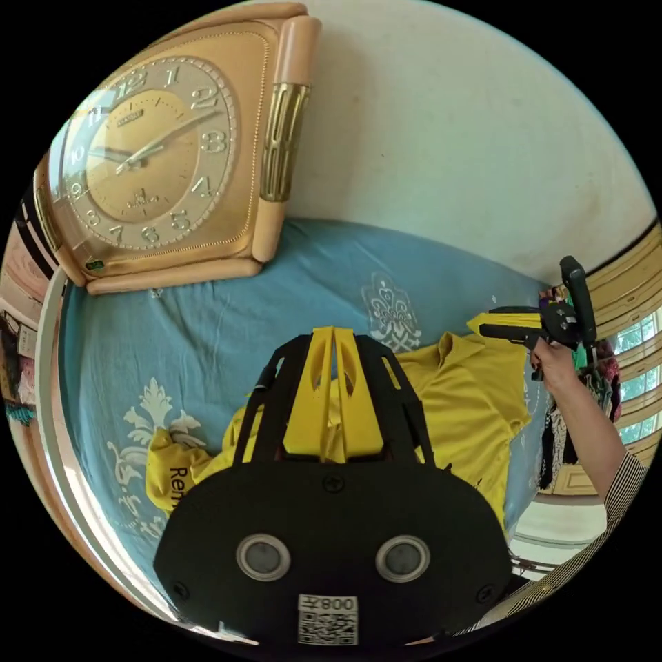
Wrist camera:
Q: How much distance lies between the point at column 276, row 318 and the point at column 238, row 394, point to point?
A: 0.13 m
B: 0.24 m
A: A
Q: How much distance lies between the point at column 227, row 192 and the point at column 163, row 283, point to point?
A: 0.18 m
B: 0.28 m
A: A
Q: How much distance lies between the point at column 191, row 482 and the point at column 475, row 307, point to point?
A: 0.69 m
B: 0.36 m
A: A
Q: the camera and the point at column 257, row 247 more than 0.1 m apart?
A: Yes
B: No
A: A
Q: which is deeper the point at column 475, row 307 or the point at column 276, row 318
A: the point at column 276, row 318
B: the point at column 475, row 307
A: B
